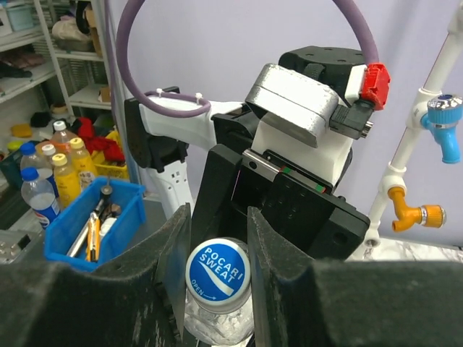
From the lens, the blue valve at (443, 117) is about 36.0cm away.
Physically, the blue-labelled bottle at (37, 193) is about 13.6cm in length.
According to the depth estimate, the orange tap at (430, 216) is 46.0cm from the camera.
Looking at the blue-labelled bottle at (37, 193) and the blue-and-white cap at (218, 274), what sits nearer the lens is the blue-and-white cap.
